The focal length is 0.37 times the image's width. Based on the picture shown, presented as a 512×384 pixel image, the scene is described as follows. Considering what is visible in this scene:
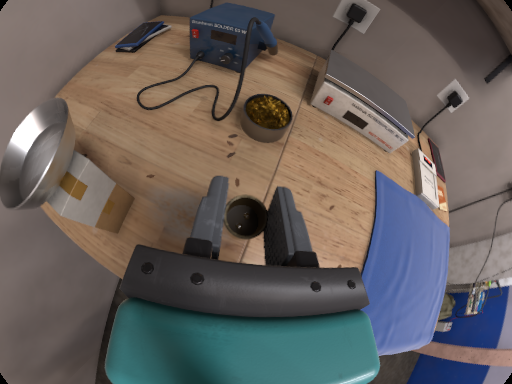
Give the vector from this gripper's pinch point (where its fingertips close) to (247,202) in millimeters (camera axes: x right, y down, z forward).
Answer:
(-1, 0, 11)

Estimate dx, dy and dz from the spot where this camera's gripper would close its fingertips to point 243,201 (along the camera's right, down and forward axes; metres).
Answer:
(-0.003, 0.000, 0.009)

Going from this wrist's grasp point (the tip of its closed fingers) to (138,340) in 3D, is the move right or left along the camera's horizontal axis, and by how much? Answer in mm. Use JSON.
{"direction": "left", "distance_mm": 27}

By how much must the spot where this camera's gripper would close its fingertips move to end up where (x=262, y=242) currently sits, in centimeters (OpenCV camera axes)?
(1.3, 5.0, 7.8)

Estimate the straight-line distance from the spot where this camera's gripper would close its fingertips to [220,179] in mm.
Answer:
29

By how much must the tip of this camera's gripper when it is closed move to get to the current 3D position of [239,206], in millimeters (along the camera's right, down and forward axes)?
(-7, 4, 18)

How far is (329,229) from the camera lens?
0.231m

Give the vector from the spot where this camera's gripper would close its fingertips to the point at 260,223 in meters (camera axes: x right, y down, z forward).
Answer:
(0.009, 0.016, 0.009)

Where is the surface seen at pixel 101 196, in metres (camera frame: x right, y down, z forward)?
(-0.137, 0.004, 0.128)

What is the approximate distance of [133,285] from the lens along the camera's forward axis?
0.047 meters

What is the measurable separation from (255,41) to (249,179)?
24.3cm

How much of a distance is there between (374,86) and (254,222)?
326 mm

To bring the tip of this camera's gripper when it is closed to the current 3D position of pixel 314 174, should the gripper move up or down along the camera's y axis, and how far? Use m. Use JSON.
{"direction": "up", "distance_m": 0.032}

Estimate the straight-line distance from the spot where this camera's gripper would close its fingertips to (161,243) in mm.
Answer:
122

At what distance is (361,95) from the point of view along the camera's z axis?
23.4cm

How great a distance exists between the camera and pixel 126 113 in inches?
8.82

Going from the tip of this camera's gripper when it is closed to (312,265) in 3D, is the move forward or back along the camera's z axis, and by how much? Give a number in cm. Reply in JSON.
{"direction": "back", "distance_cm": 5.4}

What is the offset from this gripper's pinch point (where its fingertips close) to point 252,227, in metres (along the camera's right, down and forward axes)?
(0.003, 0.020, 0.015)

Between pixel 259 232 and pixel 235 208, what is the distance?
33 mm

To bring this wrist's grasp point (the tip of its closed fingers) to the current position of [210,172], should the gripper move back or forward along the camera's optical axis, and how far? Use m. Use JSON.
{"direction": "forward", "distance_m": 0.091}
